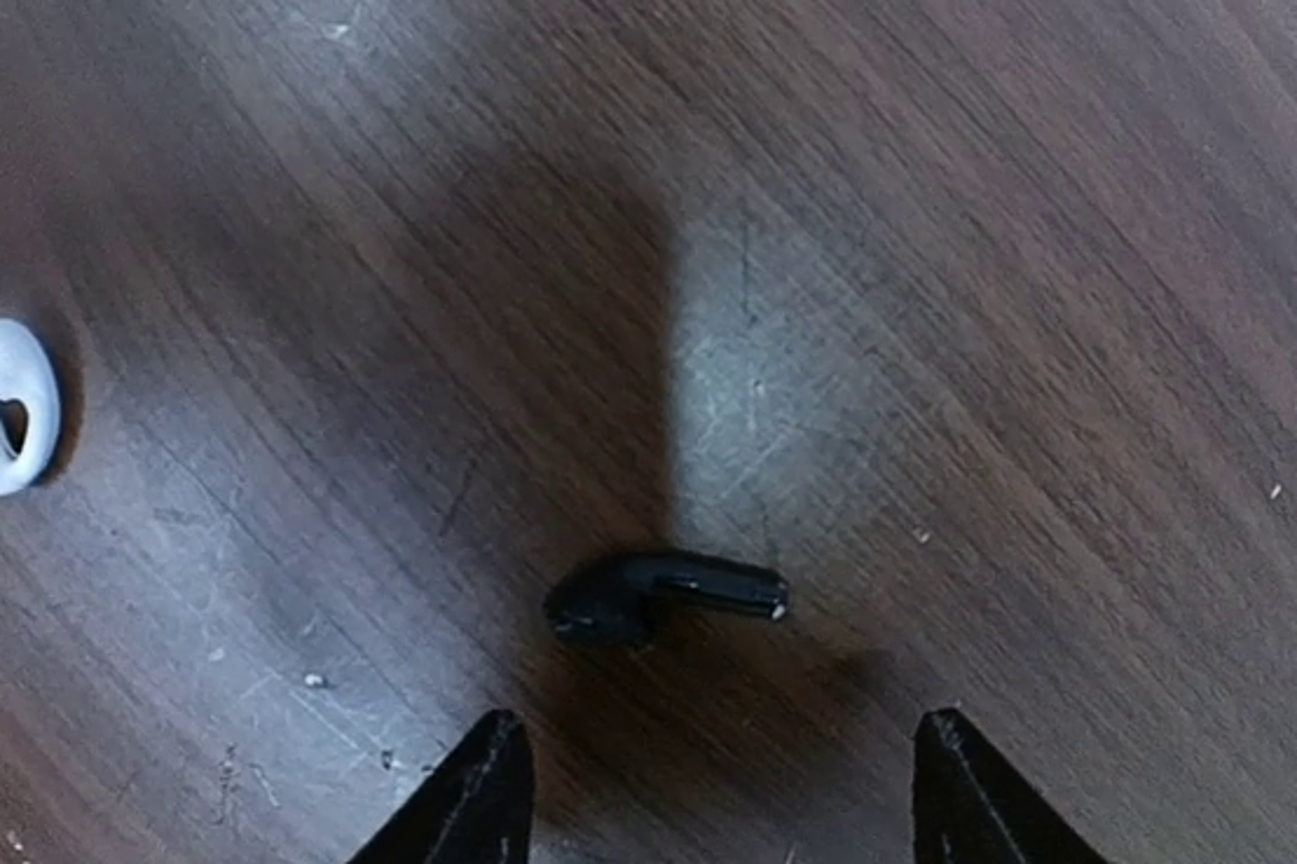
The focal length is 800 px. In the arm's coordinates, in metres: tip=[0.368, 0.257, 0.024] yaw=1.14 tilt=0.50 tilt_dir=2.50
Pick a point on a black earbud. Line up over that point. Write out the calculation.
Black earbud: at (600, 605)
Spot straight below the gripper: (711, 718)
Gap right in the image ≈ -0.014 m
Gap up in the image ≈ 0.019 m
Image right, in the arm's axes = (cos(yaw), sin(yaw)) = (cos(1.14), sin(1.14)) = (0.418, 0.909)
Image up, in the arm's axes = (-sin(yaw), cos(yaw)) = (-0.909, 0.418)
Move = gap right · image right + gap up · image up = -0.014 · (0.418, 0.909) + 0.019 · (-0.909, 0.418) = (-0.023, -0.005) m
Goal = tip + move = (0.368, 0.257) + (-0.023, -0.005) = (0.345, 0.252) m
Length of the move = √((-0.023)² + (-0.005)²) = 0.024 m
Lined up before moving (within 0.02 m)? 0.024 ≥ 0.02, so no
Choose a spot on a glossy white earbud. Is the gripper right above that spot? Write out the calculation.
Glossy white earbud: at (24, 373)
Spot straight below the gripper: (711, 718)
Gap right in the image ≈ -0.103 m
Gap up in the image ≈ 0.050 m
Image right, in the arm's axes = (cos(yaw), sin(yaw)) = (cos(1.14), sin(1.14)) = (0.418, 0.909)
Image up, in the arm's axes = (-sin(yaw), cos(yaw)) = (-0.909, 0.418)
Move = gap right · image right + gap up · image up = -0.103 · (0.418, 0.909) + 0.050 · (-0.909, 0.418) = (-0.089, -0.073) m
Goal = tip + move = (0.368, 0.257) + (-0.089, -0.073) = (0.279, 0.184) m
Length of the move = √((-0.089)² + (-0.073)²) = 0.115 m
Lined up (within 0.02 m)? 0.115 ≥ 0.02, so no
